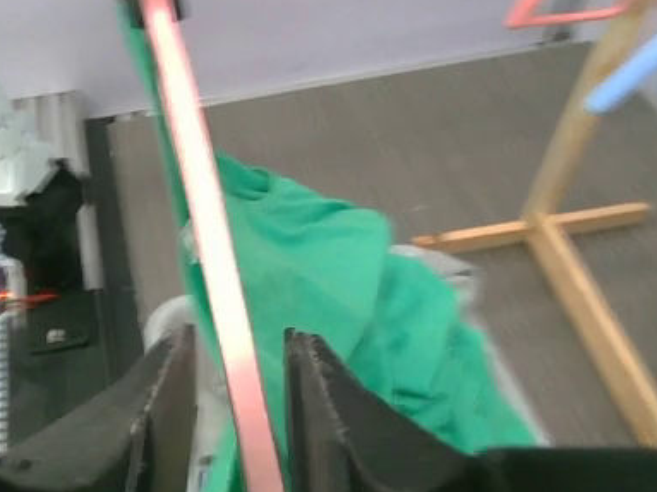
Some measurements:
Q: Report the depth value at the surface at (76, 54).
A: Around 844 millimeters.
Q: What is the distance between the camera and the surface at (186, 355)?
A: Around 125 millimeters.
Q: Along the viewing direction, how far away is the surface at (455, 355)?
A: Around 443 millimeters.
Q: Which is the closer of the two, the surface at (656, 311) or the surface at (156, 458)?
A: The surface at (156, 458).
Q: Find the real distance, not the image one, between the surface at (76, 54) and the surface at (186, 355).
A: Around 824 millimeters.
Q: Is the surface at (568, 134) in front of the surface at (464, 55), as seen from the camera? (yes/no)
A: Yes.
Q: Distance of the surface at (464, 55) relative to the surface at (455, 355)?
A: Around 645 millimeters.
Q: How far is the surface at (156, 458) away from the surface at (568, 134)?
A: Around 627 millimeters.
